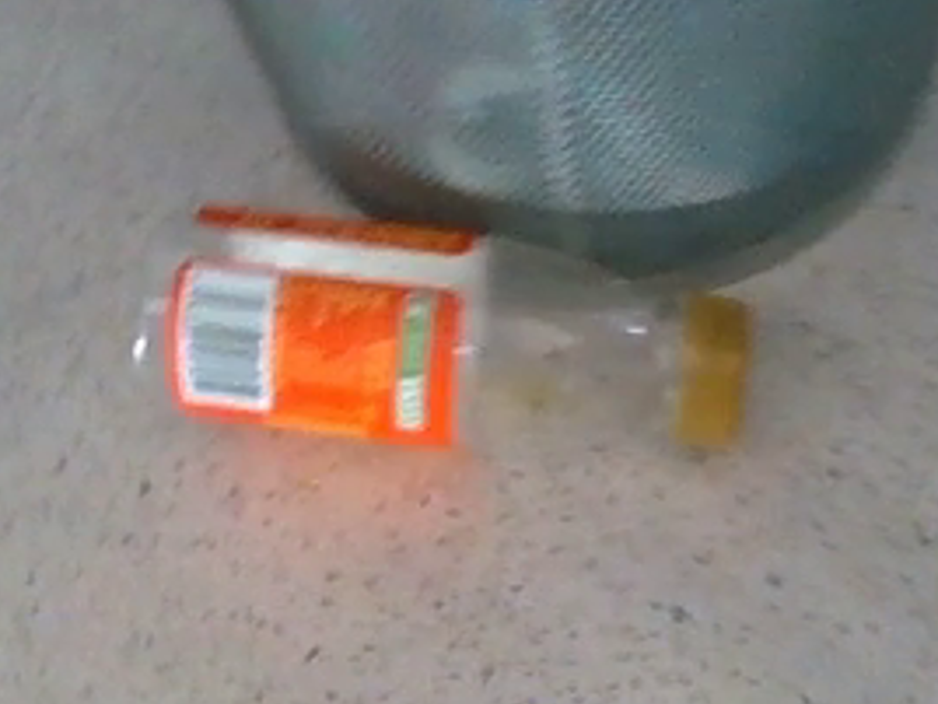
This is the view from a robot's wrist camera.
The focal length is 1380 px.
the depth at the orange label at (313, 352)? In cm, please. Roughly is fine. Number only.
35
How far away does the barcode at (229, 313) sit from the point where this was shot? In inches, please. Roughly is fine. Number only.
14
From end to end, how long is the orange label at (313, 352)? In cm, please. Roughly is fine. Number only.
7
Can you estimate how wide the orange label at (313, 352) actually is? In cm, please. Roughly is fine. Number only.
4
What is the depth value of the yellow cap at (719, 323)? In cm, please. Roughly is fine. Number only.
35
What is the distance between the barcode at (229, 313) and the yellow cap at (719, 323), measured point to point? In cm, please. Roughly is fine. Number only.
12
